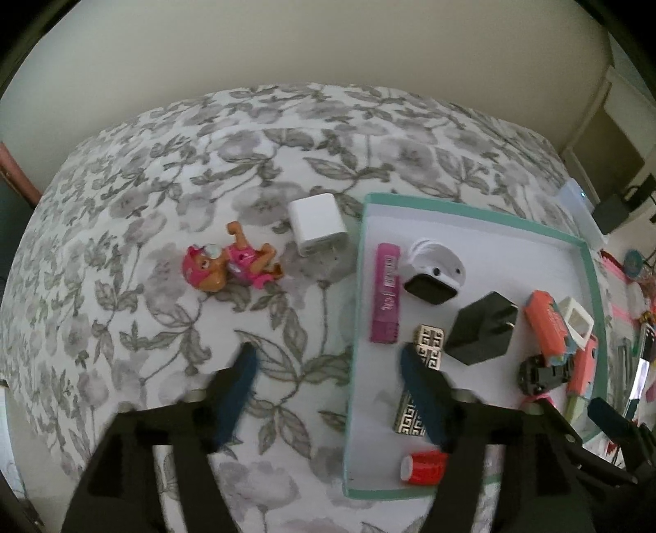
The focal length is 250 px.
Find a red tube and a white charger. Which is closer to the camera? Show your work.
Red tube: pixel (423, 468), depth ≈ 13.1 cm
White charger: pixel (316, 230), depth ≈ 19.7 cm
Compare the depths: 13.1 < 19.7
Closer: red tube
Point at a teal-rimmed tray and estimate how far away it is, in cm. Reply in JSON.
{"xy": [451, 204], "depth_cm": 19.9}
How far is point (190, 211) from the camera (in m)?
0.242
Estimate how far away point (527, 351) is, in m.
0.175
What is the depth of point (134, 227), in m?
0.240
